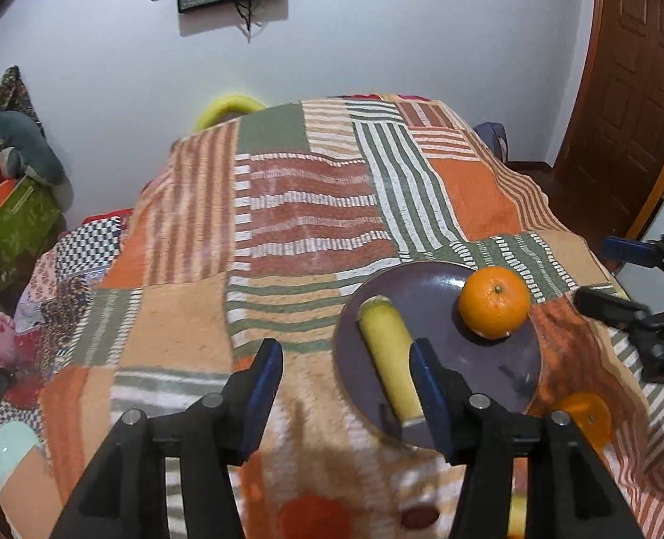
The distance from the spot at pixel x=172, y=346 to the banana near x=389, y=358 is 8.1 in.
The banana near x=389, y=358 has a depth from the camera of 8.5 in.
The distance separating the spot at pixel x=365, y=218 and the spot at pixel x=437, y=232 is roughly 3.8 in.
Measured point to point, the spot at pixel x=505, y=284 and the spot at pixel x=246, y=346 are 9.4 in apart.
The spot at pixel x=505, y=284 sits 8.7 in from the camera.
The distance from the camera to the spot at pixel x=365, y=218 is 14.7 in.
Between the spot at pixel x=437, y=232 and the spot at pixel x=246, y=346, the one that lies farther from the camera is the spot at pixel x=437, y=232.
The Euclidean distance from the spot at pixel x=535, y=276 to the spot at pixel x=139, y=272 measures 19.3 in.
